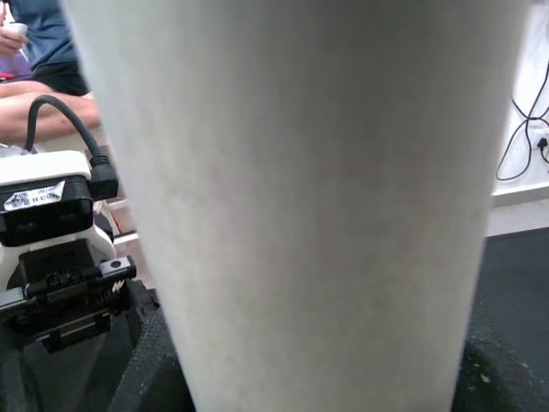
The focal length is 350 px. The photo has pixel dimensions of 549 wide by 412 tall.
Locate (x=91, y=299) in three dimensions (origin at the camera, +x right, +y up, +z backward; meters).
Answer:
(-0.105, -0.055, -0.196)

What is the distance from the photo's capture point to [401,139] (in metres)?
0.040

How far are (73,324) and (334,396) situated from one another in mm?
189

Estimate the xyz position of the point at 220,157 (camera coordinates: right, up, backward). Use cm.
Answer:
(-0.7, 0.5, -4.2)

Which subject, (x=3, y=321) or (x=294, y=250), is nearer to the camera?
(x=294, y=250)

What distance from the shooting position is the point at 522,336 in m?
0.191

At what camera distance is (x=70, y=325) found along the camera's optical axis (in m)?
0.193

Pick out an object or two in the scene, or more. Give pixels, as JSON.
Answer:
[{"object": "seated person", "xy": [34, 59]}]

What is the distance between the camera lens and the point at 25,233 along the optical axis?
159 mm

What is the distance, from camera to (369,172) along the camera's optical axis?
4.0cm

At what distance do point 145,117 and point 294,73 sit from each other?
0.065ft

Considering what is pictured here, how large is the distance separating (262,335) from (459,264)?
0.100 ft

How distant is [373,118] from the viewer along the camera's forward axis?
0.038m

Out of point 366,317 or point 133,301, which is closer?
point 366,317

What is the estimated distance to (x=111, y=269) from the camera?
202 millimetres

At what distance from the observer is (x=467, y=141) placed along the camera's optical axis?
42 mm

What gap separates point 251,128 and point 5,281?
197mm
